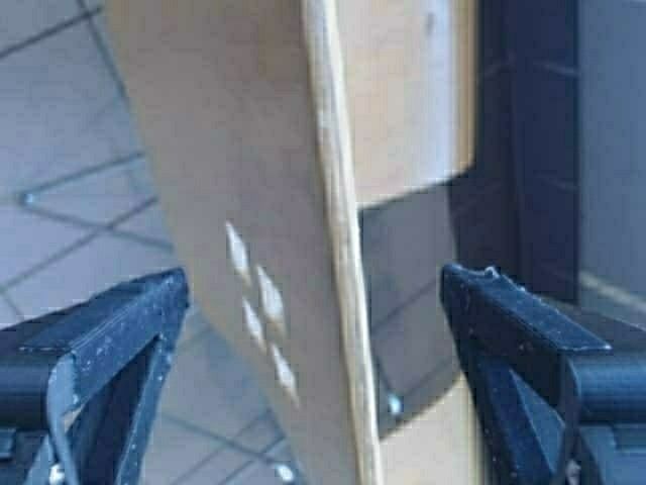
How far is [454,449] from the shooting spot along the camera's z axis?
95.3 cm

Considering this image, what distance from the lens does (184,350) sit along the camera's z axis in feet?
3.65

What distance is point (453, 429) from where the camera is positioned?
3.096 ft
